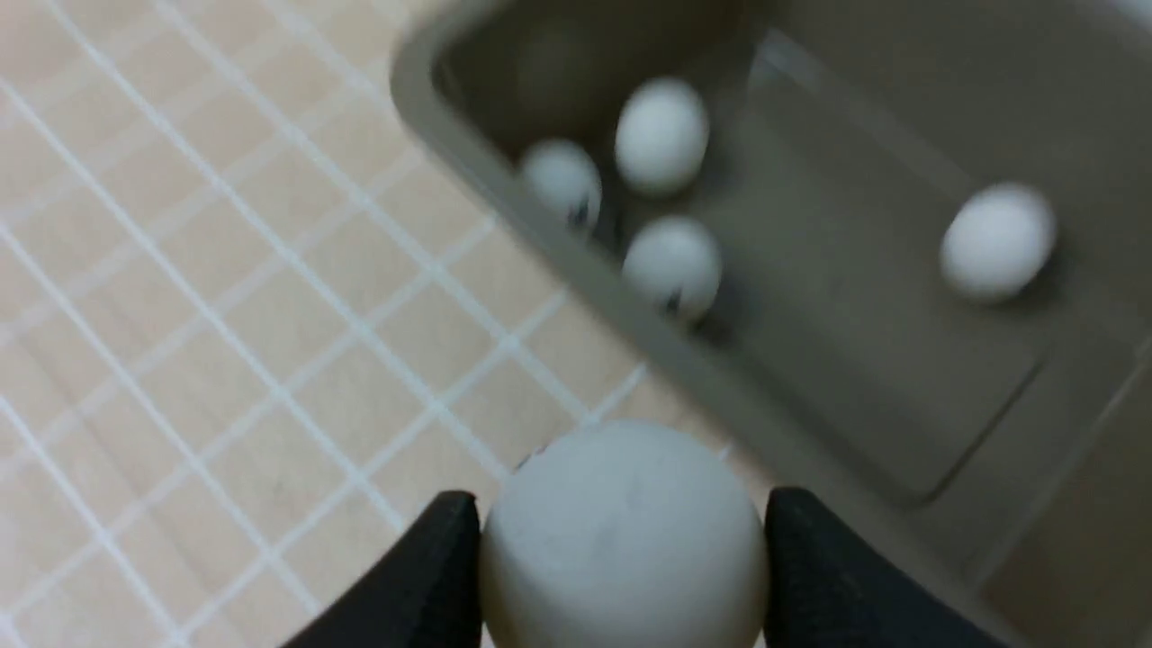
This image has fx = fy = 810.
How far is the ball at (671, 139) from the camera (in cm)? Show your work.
Real span ≈ 3.9 cm
Opposite edges: (617, 125), (705, 149)
Span in the image = sqrt((705 - 617)^2 + (149 - 125)^2) = 91 px
Depth = focal length * real span / span in the image = 810 * 3.9 / 91 = 34.7 cm
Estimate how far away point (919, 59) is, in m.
0.360
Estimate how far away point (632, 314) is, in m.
0.247
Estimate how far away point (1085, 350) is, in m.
0.353
